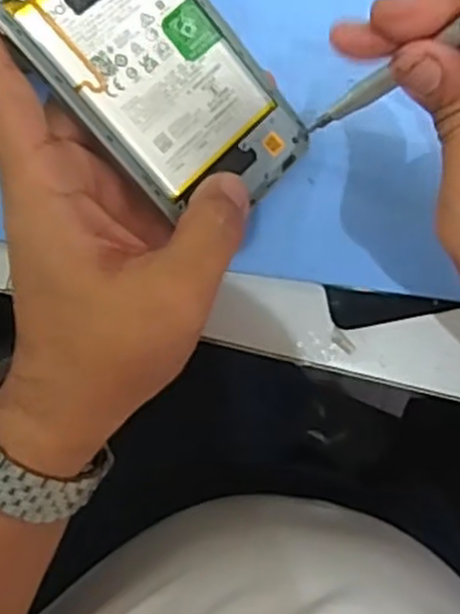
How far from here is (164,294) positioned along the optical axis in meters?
0.26

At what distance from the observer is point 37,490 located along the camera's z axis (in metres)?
0.29

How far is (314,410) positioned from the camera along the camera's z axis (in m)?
0.64

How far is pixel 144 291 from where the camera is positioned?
0.26 metres

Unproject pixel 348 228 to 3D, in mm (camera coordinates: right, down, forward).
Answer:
(53, -35, 335)

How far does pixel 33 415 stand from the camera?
0.928 ft

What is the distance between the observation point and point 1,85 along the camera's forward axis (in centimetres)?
26.6

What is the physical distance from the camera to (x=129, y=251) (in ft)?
0.89

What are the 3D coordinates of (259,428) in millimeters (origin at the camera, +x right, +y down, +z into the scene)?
(23, 89, 564)

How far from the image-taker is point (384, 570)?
1.216 feet

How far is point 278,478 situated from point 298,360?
0.723 feet

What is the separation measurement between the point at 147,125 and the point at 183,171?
22 mm

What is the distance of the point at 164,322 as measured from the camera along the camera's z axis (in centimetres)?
26.1

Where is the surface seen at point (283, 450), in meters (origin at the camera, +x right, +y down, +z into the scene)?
(0.041, 0.108, 0.575)
